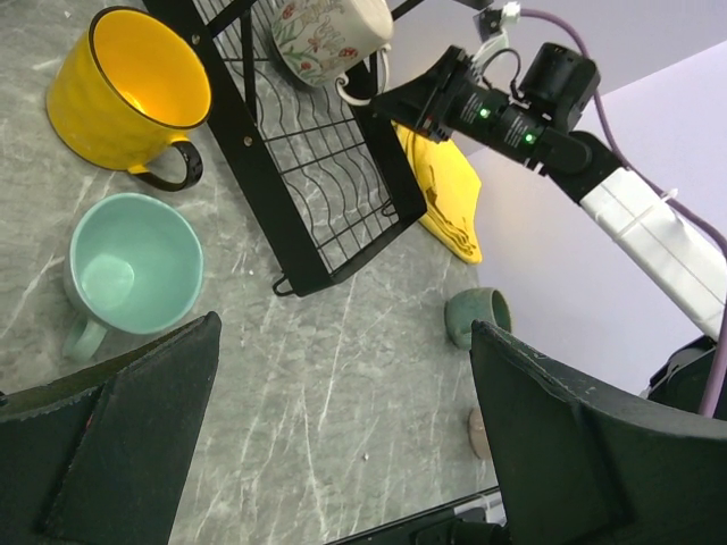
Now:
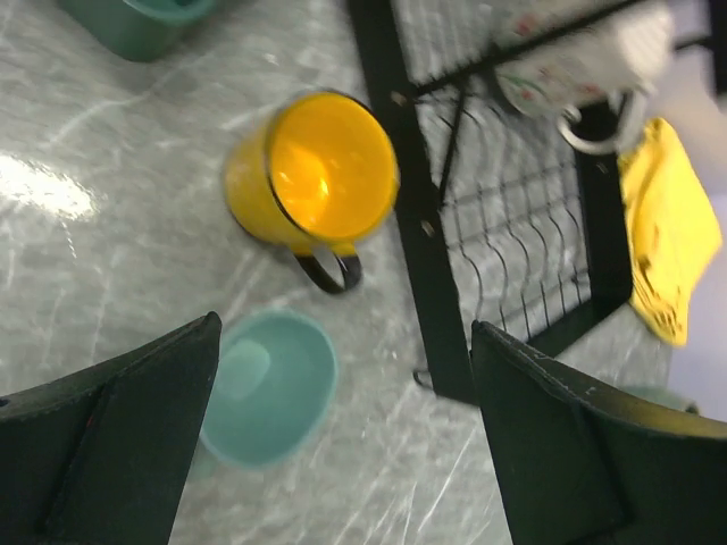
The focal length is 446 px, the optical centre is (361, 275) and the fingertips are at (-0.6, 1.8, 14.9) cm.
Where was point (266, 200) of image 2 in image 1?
[105, 94]
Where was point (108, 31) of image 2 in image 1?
out of view
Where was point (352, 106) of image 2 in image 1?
[154, 21]
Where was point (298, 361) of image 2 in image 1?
[161, 262]
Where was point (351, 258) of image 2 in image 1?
[190, 147]
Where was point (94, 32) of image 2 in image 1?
out of view
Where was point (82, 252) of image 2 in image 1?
out of view
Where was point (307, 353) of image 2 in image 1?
[169, 250]
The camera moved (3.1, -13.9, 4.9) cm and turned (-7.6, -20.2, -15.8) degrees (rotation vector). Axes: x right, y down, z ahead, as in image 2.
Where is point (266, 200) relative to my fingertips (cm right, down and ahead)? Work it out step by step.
In image 1: (105, 94)
Lens distortion: small
Without the rotation = (105, 94) rotated by (7.6, 20.2, 15.8) degrees = (335, 5)
Shift in y = 5 − 200 = -195 px
Pixels from centre = 5 − 275 = -270 px
Depth = (focal length × move down − pixels from centre × move ahead) ÷ shift = (446 × (-13.9) − (-270) × 4.9) ÷ (-195) = (-6199.4 − (-1323)) ÷ (-195) = -4876.4 ÷ (-195) = 25.0 cm
Right of the camera = (x − centre x) × depth ÷ focal length = (266 − 361) × 25.0 ÷ 446 = -5.3 cm
Down from the camera = (y − centre y) × depth ÷ focal length = (200 − 275) × 25.0 ÷ 446 = -4.2 cm
Offset = (right, down, depth) − fingertips = (-5.3, -4.2, 25.0) − (-0.6, 1.8, 14.9) = (-4.7, -6.0, 10.1) cm
Between the fingers? no
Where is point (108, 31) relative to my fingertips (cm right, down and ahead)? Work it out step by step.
In image 1: out of view, so can't triangulate
Depth ≈ 23.6 cm
Right of the camera ≈ -13.6 cm
Down from the camera ≈ -13.1 cm
Offset = (right, down, depth) − fingertips = (-13.6, -13.1, 23.6) − (-0.6, 1.8, 14.9) = (-13.0, -14.9, 8.7) cm
Between the fingers? no
